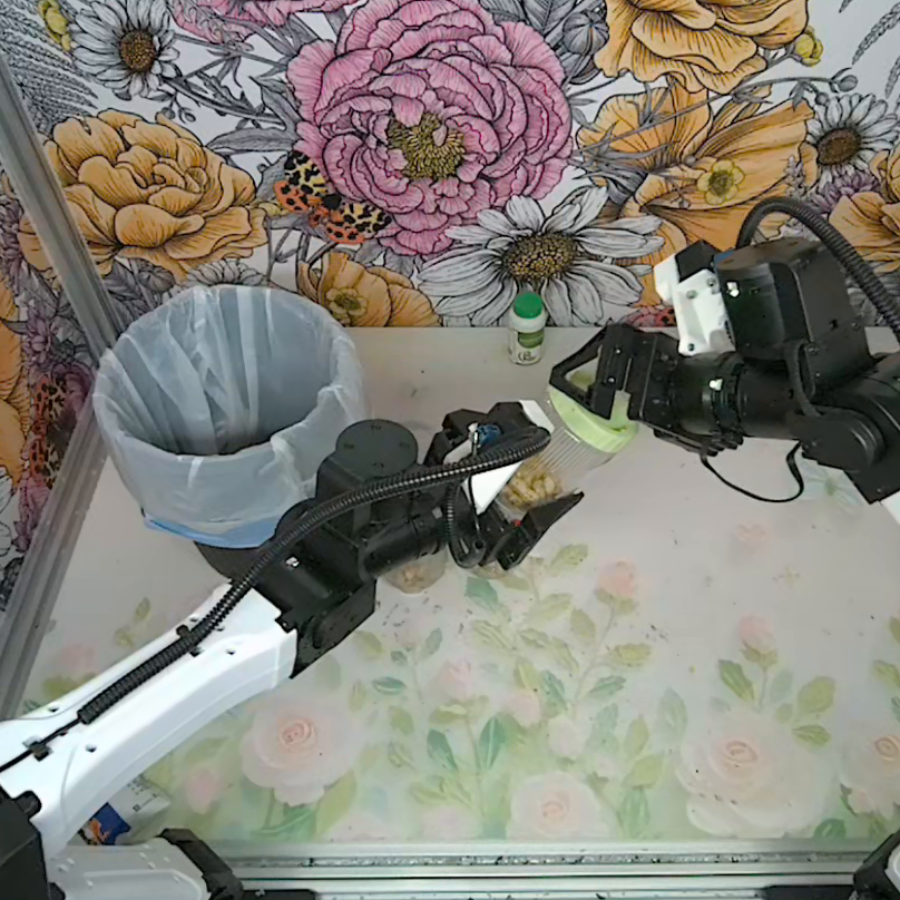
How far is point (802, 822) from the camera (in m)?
0.820
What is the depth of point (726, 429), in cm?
56.7
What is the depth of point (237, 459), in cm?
76.4
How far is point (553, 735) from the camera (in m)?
0.874
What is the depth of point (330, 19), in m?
0.921
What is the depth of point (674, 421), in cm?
59.8
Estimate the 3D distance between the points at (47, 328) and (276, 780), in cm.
66.0
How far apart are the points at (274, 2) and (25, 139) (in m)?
0.353
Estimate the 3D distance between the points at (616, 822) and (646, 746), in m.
0.081
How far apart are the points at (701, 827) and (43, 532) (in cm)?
85.4
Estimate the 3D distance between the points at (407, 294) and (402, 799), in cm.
67.9
